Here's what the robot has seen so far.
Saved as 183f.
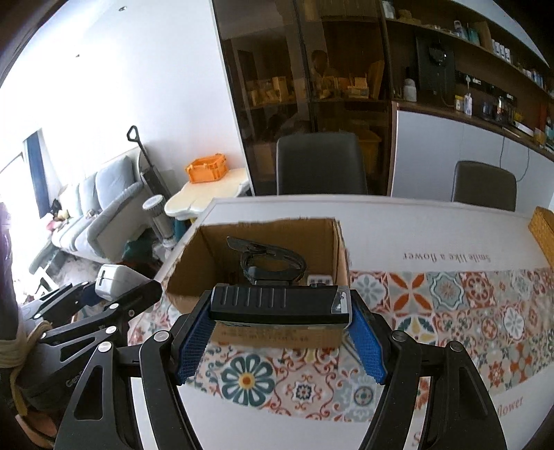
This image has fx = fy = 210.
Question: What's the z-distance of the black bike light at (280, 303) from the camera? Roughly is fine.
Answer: 10 cm

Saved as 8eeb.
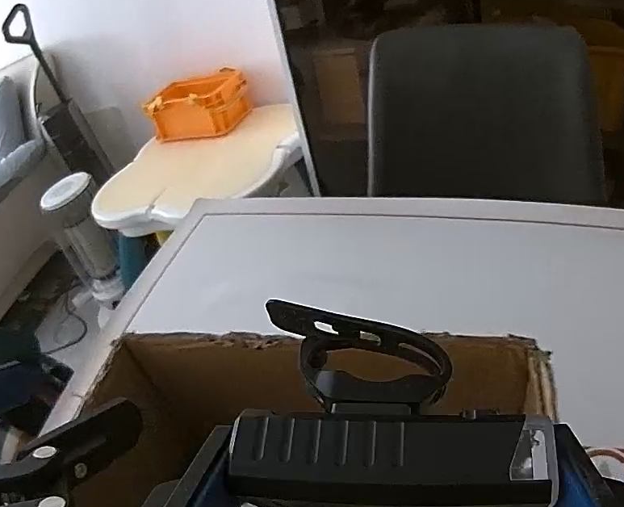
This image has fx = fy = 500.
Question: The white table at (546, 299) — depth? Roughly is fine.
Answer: 42 cm

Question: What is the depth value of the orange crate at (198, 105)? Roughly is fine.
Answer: 143 cm

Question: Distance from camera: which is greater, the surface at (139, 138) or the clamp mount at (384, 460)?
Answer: the surface at (139, 138)

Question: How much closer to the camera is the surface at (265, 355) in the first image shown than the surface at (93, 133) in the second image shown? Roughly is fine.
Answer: 153 cm

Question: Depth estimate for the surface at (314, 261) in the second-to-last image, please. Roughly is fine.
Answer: 38 cm

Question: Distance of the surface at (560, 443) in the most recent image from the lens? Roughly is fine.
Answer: 9 cm

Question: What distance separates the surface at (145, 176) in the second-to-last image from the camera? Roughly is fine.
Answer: 156 cm

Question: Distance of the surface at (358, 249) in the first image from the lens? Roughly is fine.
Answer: 47 cm

